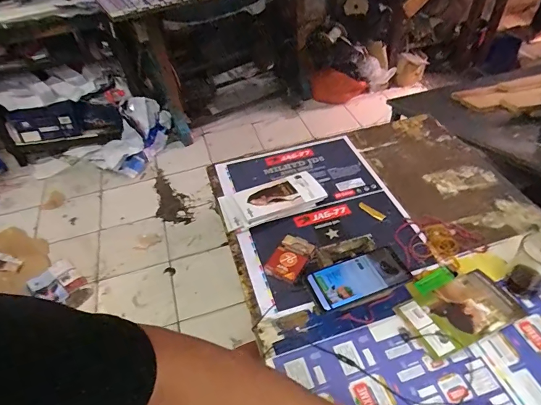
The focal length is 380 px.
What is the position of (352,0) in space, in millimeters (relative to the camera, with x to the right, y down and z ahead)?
(501, -1236, 2314)

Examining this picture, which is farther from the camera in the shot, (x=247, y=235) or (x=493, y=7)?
(x=493, y=7)

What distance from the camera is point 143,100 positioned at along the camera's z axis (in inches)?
87.04

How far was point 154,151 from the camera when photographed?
2.287m

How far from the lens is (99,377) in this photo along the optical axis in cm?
32.0

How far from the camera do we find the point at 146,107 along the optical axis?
7.240 feet

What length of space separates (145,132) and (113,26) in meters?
0.601

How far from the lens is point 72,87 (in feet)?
7.462

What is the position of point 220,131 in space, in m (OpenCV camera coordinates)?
(-0.315, -0.448, 2.394)

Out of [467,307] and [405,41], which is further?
[405,41]

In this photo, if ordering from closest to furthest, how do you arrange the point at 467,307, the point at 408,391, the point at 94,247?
the point at 408,391, the point at 467,307, the point at 94,247

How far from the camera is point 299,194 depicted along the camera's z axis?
781 millimetres

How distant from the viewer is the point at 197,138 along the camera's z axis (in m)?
2.362

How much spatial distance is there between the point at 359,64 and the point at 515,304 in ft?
6.310

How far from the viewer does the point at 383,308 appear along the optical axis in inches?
24.26

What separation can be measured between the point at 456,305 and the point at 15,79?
2430mm

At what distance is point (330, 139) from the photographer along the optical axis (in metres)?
0.943

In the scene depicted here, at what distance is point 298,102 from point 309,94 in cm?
8.6

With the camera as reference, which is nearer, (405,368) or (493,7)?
(405,368)

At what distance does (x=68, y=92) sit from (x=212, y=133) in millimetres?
890

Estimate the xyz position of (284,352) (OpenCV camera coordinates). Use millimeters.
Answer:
(21, 229, 576)

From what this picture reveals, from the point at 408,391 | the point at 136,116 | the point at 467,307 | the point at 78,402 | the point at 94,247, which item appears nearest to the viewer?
the point at 78,402

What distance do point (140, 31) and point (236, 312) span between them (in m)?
1.629
